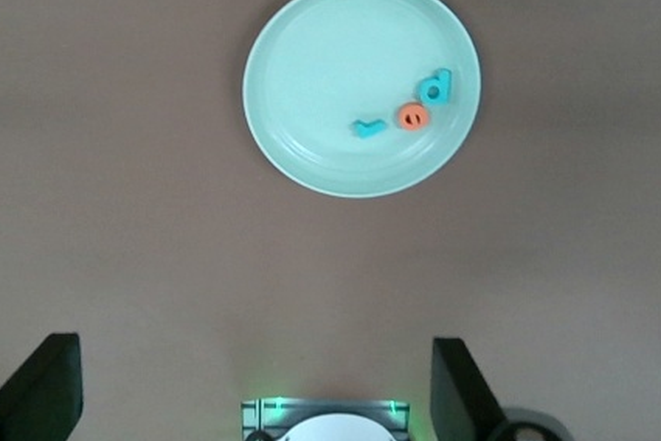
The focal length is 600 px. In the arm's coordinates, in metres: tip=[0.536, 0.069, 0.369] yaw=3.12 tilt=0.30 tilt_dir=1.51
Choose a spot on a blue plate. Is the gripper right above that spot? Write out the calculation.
Blue plate: pixel (345, 56)
Where the gripper would land: (288, 26)
Gap right in the image ≈ 0.048 m
Gap up in the image ≈ -0.028 m
Image right, in the arm's axes = (cos(yaw), sin(yaw)) = (cos(3.12), sin(3.12)) = (-1.000, 0.022)
Image up, in the arm's axes = (-sin(yaw), cos(yaw)) = (-0.022, -1.000)
Move = gap right × image right + gap up × image up = 0.048 × (-1.000, 0.022) + (-0.028) × (-0.022, -1.000) = (-0.047, 0.029) m
Goal = tip + move = (0.536, 0.069) + (-0.047, 0.029) = (0.489, 0.098) m
Length of the move = √((-0.047)² + 0.029²) = 0.055 m
Lined up (within 0.02 m)? 0.055 ≥ 0.02, so no
